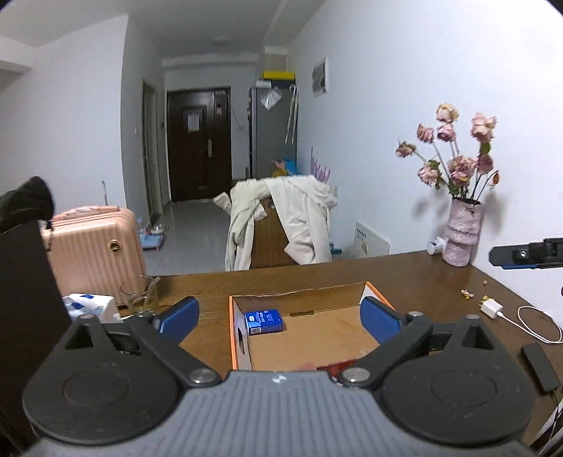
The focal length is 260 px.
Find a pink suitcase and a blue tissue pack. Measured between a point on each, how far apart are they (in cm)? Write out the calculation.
Pink suitcase: at (96, 251), depth ~ 50.2 cm
Blue tissue pack: at (266, 321), depth ~ 53.8 cm
Offset in the image plane ~ 42.3 cm
Depth offset = 53.8 - 50.2 = 3.6 cm
Distance = sqrt(offset in the image plane**2 + depth offset**2) = sqrt(42.3**2 + 3.6**2) = 42.5 cm
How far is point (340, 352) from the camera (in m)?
0.480
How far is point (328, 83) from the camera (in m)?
1.952
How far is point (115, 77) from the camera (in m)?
1.928
